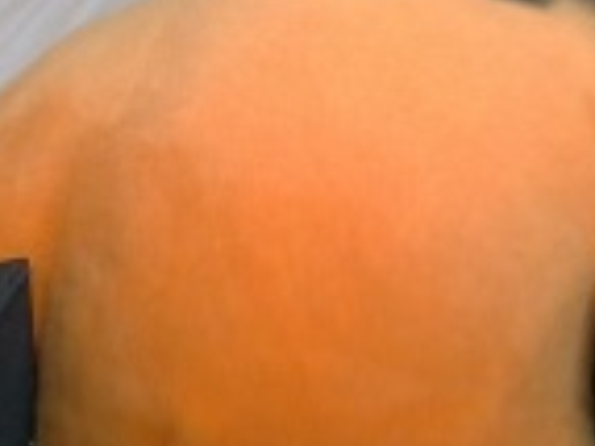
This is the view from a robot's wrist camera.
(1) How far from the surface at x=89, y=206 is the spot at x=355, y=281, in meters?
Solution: 0.029 metres.
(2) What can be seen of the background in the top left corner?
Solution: A small patch of pale grey surface is visible there, but it is too blurry to identify.
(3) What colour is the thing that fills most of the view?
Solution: It is orange.
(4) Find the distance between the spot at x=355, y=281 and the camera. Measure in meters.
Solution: 0.087 metres.
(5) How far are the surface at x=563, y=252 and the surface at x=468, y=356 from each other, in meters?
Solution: 0.016 metres.
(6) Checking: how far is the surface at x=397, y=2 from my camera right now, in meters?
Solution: 0.108 metres.
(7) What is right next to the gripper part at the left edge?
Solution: A large, rounded, blurry object
